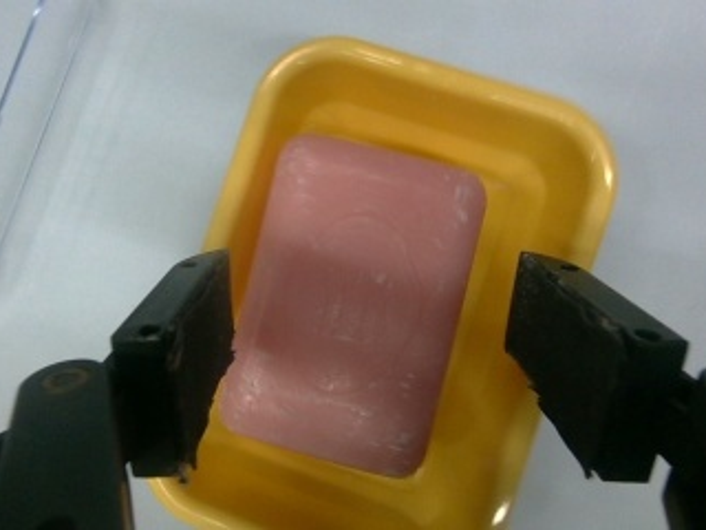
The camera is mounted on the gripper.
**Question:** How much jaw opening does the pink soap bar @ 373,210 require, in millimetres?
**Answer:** 49 mm

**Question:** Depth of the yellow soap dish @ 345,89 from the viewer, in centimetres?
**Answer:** 13.0 cm

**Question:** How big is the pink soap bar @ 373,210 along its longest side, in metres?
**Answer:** 0.075 m

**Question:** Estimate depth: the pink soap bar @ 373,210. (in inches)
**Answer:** 4.4 in

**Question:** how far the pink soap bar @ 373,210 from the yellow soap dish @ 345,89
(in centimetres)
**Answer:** 3.9 cm

